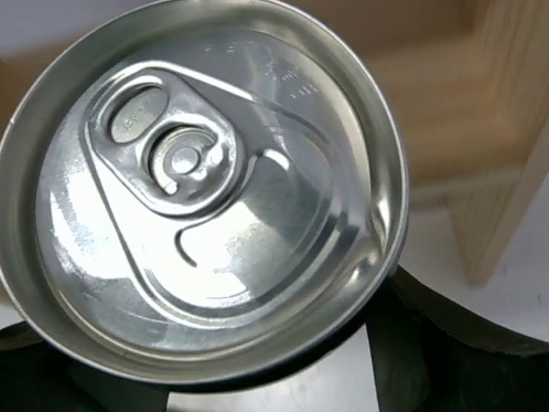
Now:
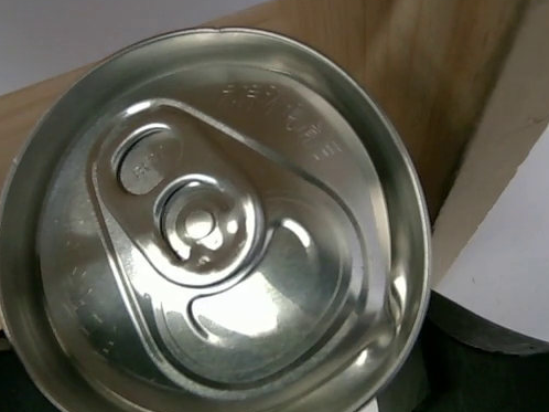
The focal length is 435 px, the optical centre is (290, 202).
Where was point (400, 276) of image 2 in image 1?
moved
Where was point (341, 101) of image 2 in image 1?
moved
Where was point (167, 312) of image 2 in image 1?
moved
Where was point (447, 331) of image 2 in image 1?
on the gripper
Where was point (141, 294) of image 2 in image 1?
moved
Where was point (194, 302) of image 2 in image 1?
moved
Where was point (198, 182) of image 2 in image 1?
moved
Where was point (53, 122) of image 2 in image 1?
moved
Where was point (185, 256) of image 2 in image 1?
moved
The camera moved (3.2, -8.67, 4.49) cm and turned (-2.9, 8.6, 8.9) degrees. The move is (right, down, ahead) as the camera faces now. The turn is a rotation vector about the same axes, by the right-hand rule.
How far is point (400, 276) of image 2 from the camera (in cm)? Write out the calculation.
Match in image 1: it moved, so can't triangulate
Depth by eye ≈ 8.1 cm
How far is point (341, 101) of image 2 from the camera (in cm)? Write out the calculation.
Match in image 1: it moved, so can't triangulate
Depth by eye ≈ 8.2 cm
